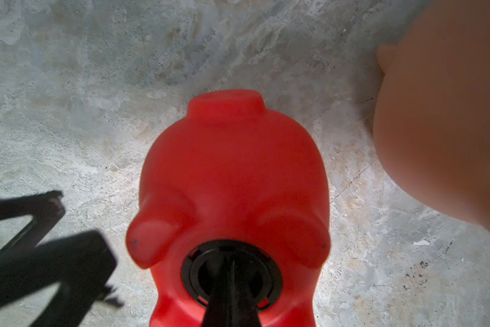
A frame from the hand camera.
The gripper tips — how far from the red piggy bank, in inches? A rough figure will do. Say it as you would aloud. Two inches
